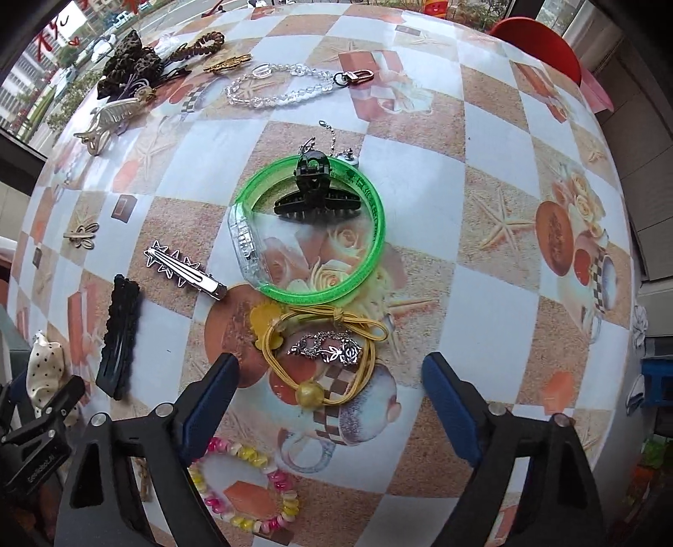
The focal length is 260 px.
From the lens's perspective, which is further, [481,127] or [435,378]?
[481,127]

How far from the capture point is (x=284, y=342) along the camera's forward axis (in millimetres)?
122

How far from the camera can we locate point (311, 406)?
11.7cm

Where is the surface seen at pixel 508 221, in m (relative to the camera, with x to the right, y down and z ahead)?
(0.107, -0.040, 0.124)

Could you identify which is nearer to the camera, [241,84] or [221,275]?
[221,275]

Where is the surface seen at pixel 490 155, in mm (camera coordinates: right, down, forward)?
(106, -87, 130)

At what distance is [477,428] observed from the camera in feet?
0.198

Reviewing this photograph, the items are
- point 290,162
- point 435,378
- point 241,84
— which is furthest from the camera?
point 241,84

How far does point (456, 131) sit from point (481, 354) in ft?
0.458

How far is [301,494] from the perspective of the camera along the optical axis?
0.110 m

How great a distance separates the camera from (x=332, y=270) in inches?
4.96

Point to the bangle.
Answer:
[311,227]

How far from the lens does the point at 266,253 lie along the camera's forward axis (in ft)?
0.423

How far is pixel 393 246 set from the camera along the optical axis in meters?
0.126

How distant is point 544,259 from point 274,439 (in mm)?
189

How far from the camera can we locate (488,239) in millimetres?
124

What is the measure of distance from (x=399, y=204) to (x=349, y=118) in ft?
0.224

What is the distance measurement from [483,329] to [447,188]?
8.1 cm
